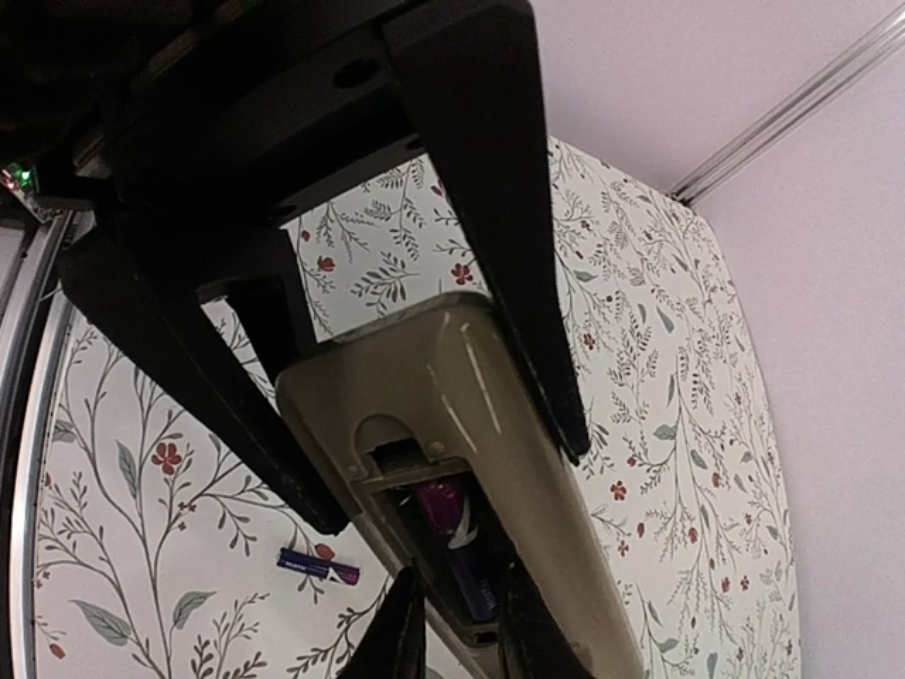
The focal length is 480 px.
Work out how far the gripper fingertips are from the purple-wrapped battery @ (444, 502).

24 mm.

